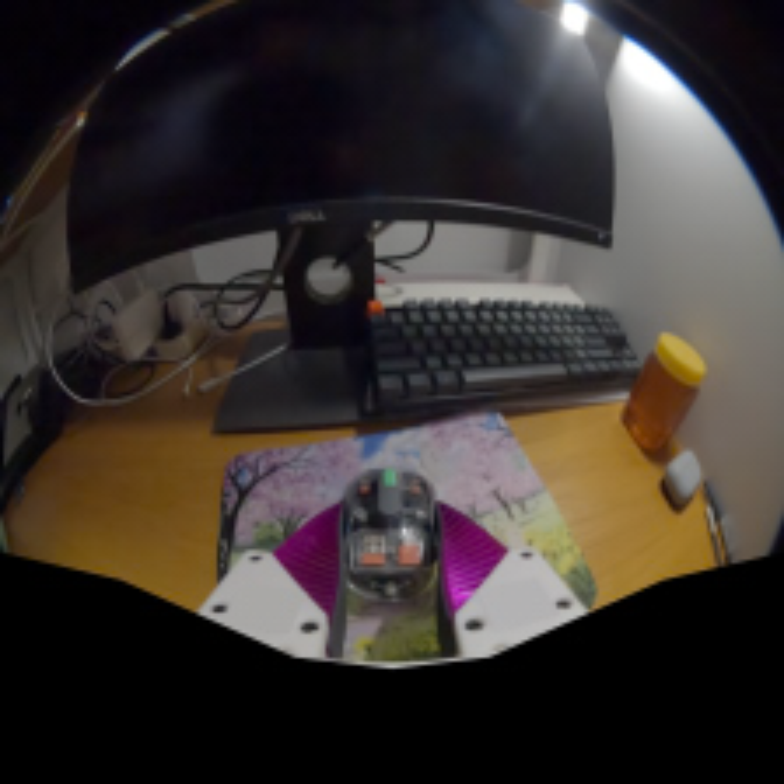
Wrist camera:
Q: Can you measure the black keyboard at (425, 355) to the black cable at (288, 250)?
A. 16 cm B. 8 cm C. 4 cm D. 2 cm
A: A.
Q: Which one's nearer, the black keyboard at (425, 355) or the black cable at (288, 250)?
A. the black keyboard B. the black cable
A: B.
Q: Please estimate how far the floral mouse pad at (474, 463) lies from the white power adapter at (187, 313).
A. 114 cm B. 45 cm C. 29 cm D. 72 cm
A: B.
